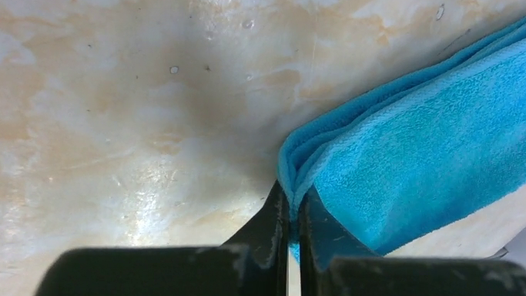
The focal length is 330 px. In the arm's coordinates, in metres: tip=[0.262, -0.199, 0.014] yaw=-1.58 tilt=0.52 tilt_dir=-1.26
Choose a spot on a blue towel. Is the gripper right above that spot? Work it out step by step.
Blue towel: at (437, 142)
Going straight down, the gripper lands at: (288, 179)
Error right in the picture ≈ 0.078 m
Error up in the picture ≈ 0.003 m
Picture right, in the arm's axes = (cos(yaw), sin(yaw)) = (cos(-1.58), sin(-1.58)) = (-0.009, -1.000)
Picture up, in the arm's axes = (-sin(yaw), cos(yaw)) = (1.000, -0.009)
Move = error right * picture right + error up * picture up = 0.078 * (-0.009, -1.000) + 0.003 * (1.000, -0.009) = (0.002, -0.078) m
Goal = tip + move = (0.262, -0.199) + (0.002, -0.078) = (0.264, -0.277) m
Length of the move = sqrt(0.002^2 + (-0.078)^2) = 0.078 m
Lined up (within 0.02 m)? 0.078 >= 0.02, so no
